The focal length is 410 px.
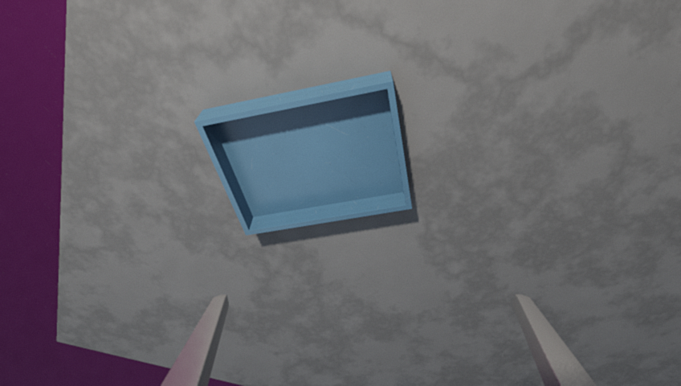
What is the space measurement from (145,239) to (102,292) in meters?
0.109

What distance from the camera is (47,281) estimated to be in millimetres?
1609

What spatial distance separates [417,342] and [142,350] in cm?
35.7

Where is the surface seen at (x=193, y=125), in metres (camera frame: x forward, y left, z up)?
(0.351, 0.126, 0.058)

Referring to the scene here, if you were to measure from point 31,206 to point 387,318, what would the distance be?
56.60 inches

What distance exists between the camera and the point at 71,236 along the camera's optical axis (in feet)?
1.395

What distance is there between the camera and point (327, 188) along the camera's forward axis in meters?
0.382

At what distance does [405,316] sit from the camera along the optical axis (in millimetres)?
488

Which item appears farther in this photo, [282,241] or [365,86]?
[282,241]

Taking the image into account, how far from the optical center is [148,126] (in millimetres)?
352

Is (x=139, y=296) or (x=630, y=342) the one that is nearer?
(x=139, y=296)

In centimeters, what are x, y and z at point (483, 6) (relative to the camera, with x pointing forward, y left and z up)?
(29.4, -10.2, 13.3)

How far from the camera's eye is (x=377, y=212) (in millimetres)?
371

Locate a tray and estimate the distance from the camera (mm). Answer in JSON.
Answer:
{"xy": [310, 154], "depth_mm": 362}

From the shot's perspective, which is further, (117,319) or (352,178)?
(117,319)

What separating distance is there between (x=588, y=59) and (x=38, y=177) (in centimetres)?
155.2

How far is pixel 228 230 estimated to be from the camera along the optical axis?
417 mm

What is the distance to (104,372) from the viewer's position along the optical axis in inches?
77.33
